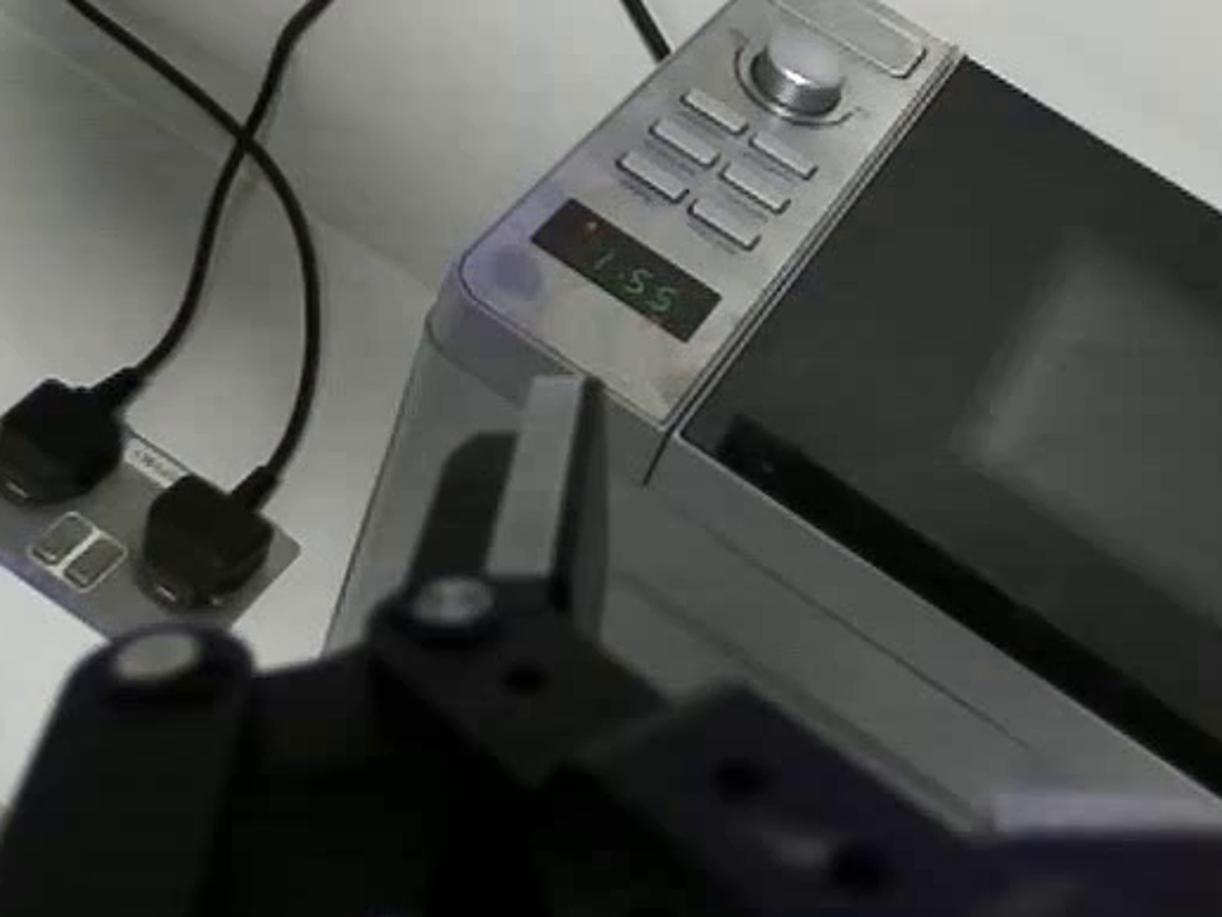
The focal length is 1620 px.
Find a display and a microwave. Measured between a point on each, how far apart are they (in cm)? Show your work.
Display: at (581, 235), depth ≈ 48.3 cm
Microwave: at (1043, 465), depth ≈ 49.0 cm
Gap in the image plane ≈ 15.5 cm
Depth gap = 49.0 − 48.3 = 0.7 cm
Distance = √(gap in the image plane² + depth gap²) = √(15.5² + 0.7²) = 15.5 cm
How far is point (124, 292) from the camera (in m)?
0.807
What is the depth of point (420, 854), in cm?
11.3
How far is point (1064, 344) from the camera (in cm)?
52.9
